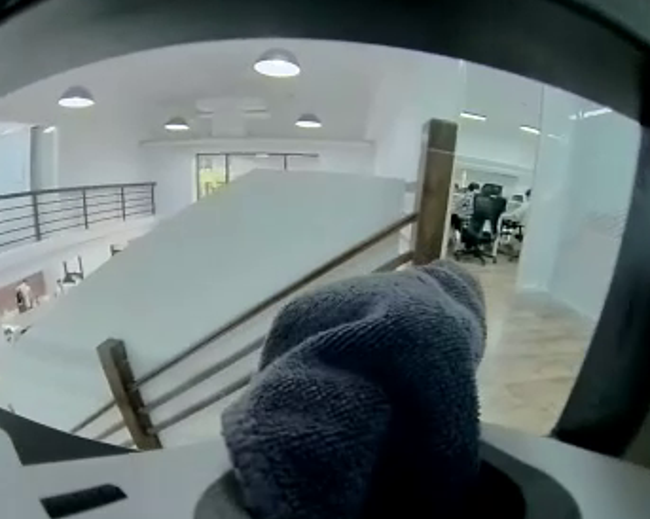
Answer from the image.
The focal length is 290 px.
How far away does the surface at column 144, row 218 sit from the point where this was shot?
709 centimetres
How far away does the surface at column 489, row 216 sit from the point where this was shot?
324 centimetres
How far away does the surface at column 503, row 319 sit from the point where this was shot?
188 centimetres
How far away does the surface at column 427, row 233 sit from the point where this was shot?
133 centimetres
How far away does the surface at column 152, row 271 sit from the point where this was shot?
168 centimetres
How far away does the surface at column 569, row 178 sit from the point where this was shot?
212 centimetres
